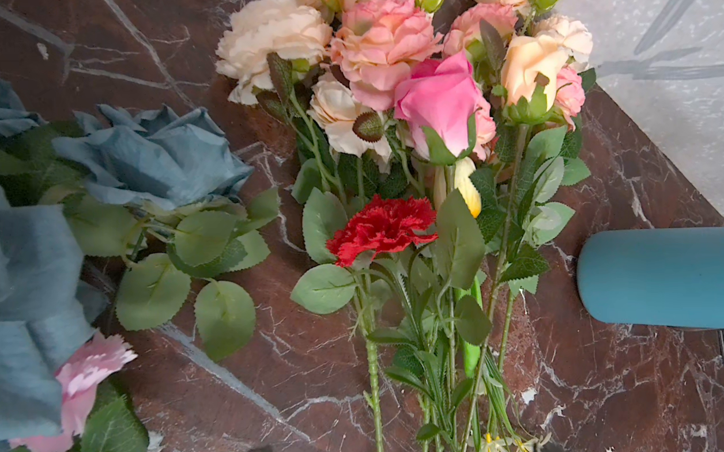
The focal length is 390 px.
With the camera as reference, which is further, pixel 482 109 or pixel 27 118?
pixel 482 109

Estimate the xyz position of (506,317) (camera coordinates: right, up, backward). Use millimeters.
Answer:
(139, -82, -353)

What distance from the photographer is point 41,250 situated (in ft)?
0.45

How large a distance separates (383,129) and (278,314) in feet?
0.47

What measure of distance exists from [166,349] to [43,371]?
11.6 centimetres

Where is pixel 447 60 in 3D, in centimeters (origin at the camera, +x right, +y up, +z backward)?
(4.8, 8.6, -21.5)

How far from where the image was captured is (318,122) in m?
0.26

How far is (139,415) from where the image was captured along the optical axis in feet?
0.80

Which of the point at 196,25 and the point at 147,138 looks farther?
the point at 196,25

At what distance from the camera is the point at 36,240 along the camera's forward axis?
137mm

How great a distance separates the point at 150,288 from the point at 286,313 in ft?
0.28

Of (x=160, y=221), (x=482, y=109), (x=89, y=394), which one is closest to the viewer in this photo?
(x=89, y=394)

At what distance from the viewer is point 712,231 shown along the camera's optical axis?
1.048 ft

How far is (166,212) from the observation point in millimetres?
207

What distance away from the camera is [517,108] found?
280mm

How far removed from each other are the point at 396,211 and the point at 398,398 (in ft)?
0.54

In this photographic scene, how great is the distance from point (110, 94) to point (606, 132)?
20.28 inches

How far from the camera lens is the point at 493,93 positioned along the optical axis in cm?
28.7

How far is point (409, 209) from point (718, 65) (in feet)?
1.50

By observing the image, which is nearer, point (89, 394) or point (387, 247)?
point (89, 394)

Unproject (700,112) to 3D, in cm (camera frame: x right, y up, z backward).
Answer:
(45.1, 14.2, -47.5)

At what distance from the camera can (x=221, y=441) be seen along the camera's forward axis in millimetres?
259

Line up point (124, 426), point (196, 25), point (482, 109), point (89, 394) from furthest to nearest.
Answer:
point (196, 25) → point (482, 109) → point (124, 426) → point (89, 394)
